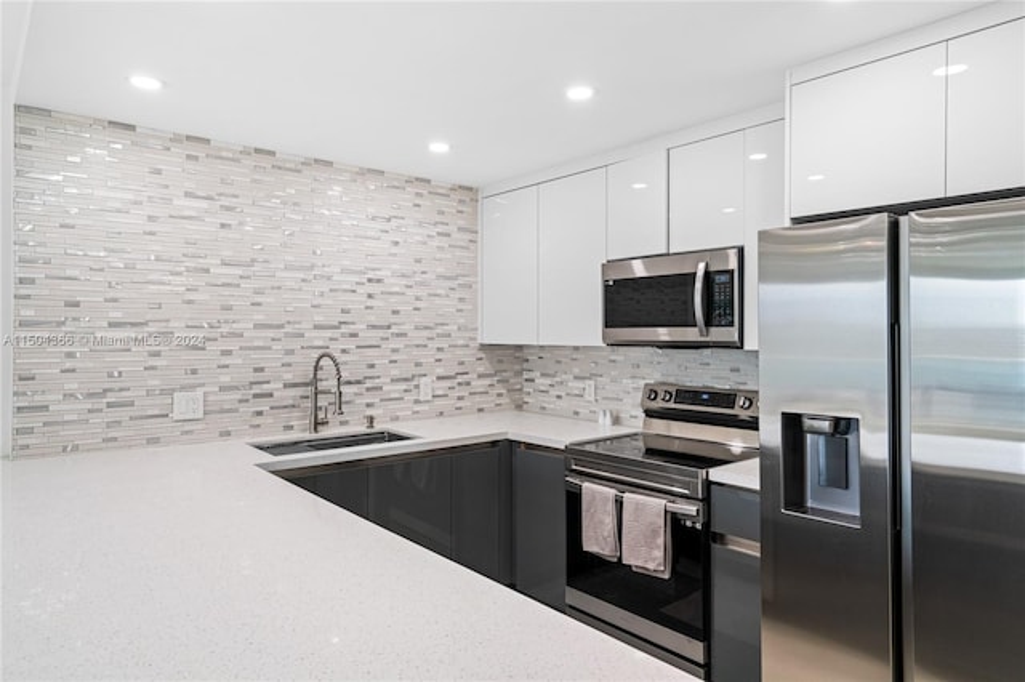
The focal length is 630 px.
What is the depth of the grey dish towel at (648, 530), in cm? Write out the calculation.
Opposite edges: (645, 495), (645, 573)
Physical size ~ 29.3 cm
Size in pixels = 573 - 495 = 78 px
Distance = focal length * physical size / size in pixels = 630 * 29.3 / 78 = 236.7 cm
